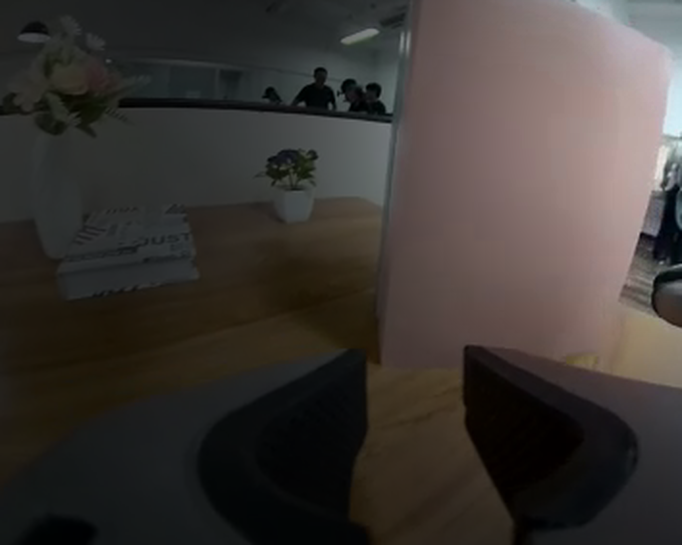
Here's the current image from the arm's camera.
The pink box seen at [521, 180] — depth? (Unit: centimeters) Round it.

17 centimetres

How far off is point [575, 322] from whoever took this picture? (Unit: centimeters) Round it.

22 centimetres

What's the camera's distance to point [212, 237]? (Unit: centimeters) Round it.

50 centimetres

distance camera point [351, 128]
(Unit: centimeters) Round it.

75 centimetres

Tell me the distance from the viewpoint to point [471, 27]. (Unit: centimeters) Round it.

13 centimetres

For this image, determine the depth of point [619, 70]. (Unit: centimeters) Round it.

12 centimetres

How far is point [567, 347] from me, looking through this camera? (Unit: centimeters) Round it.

24 centimetres

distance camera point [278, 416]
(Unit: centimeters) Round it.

8 centimetres

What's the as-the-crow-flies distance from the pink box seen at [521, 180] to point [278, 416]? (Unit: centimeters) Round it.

19 centimetres

